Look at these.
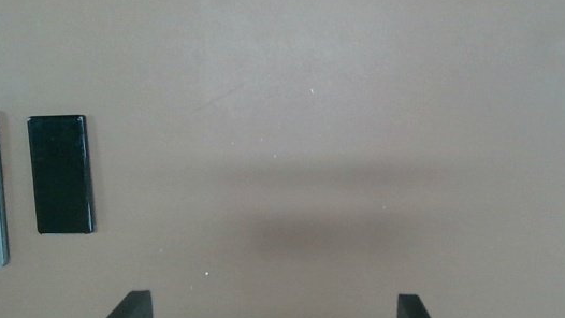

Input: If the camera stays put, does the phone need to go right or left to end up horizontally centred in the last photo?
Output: right
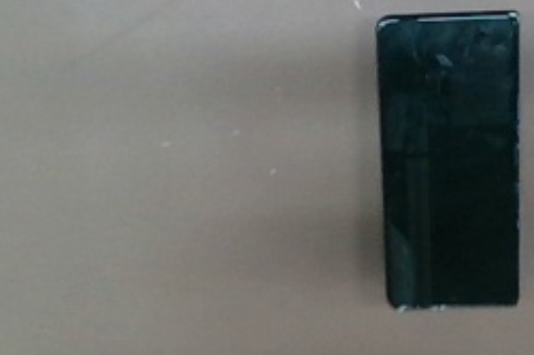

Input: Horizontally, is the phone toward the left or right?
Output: right
